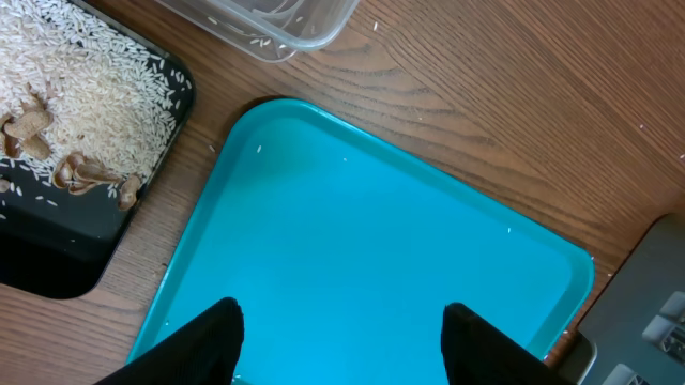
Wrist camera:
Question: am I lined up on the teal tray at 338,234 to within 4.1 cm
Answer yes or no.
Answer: no

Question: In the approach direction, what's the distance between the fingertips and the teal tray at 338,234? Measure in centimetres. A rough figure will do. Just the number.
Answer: 19

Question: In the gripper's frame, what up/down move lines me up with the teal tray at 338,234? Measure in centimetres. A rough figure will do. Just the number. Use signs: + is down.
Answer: 10

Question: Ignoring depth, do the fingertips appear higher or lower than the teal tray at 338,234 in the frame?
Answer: lower

